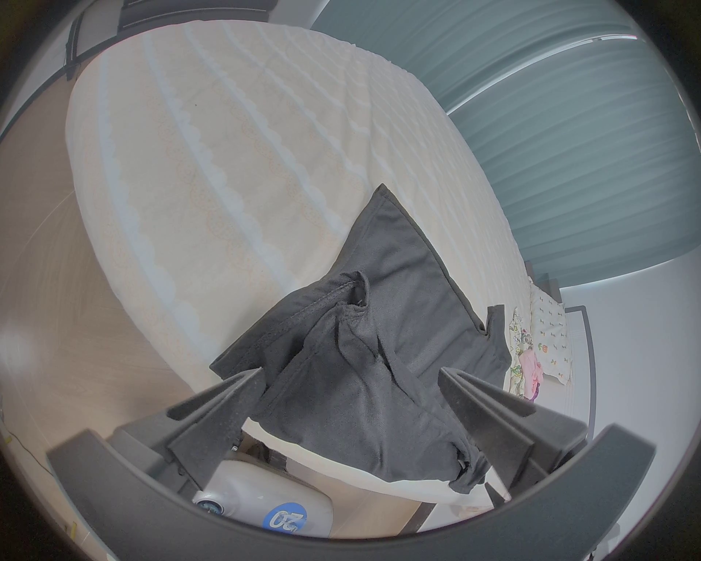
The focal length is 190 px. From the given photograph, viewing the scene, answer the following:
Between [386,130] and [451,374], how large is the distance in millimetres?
402

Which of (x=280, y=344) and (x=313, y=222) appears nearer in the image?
(x=280, y=344)

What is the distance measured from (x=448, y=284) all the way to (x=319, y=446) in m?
0.278

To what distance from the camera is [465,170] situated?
22.77 inches

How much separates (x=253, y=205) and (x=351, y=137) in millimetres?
189

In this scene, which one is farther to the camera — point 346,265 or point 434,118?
point 434,118

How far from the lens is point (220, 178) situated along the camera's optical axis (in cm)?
12.9

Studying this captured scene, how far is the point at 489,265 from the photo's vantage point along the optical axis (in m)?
0.480

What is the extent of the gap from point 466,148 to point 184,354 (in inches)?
48.85

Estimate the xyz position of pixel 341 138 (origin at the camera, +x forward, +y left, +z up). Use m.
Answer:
(0.222, 0.011, 0.194)

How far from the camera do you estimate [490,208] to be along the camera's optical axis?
70.4 cm

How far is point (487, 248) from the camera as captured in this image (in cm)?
50.0

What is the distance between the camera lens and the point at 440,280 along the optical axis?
27.2 cm

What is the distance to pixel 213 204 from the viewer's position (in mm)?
124

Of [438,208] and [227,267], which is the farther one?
[438,208]

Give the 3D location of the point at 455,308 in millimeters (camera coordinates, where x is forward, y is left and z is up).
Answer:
(288, -175, -46)

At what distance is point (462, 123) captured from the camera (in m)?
1.003

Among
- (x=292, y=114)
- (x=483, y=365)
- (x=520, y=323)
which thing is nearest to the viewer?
(x=292, y=114)

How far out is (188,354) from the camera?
101 mm

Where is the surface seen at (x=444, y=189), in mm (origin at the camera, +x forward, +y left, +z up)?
(383, -217, 210)

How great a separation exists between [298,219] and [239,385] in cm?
14.0

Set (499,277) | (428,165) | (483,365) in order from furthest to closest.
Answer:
(499,277), (428,165), (483,365)

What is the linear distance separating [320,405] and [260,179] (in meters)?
0.201
